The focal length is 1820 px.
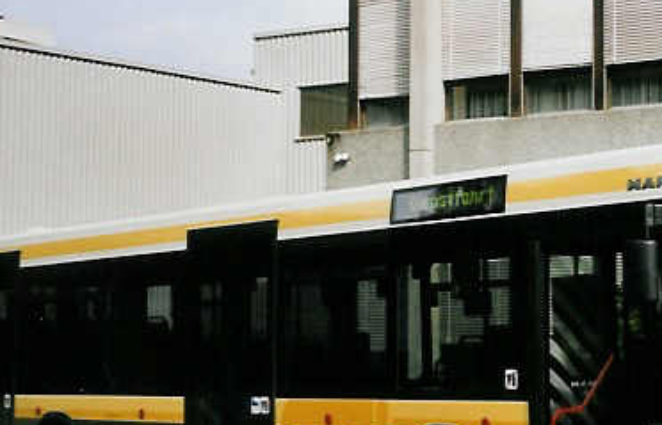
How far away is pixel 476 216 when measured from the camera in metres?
12.5

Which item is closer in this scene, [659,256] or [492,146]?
[659,256]

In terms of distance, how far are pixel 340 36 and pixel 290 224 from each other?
26.6 metres

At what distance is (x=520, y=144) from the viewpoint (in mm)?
21662

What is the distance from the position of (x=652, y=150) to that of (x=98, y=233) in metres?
7.22

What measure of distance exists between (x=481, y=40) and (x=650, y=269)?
12.2m

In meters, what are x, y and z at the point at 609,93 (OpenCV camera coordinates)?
(3.23, -1.38, 20.98)

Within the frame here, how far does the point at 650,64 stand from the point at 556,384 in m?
9.57

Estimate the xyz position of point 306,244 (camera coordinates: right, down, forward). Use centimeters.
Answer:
(-18, 25, 1415)

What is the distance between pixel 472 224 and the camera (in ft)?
41.1

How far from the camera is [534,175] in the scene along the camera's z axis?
39.7ft

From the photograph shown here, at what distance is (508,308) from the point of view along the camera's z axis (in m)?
12.1

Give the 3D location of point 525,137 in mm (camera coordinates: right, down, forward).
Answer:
(2318, -889, 21608)

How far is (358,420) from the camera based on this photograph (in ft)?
43.9

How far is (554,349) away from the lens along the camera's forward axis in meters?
11.7

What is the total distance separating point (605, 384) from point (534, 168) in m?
1.57

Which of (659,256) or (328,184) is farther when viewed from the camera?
(328,184)

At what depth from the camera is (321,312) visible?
13887mm

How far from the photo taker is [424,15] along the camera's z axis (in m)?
22.4

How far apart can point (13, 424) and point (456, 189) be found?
6.78 metres
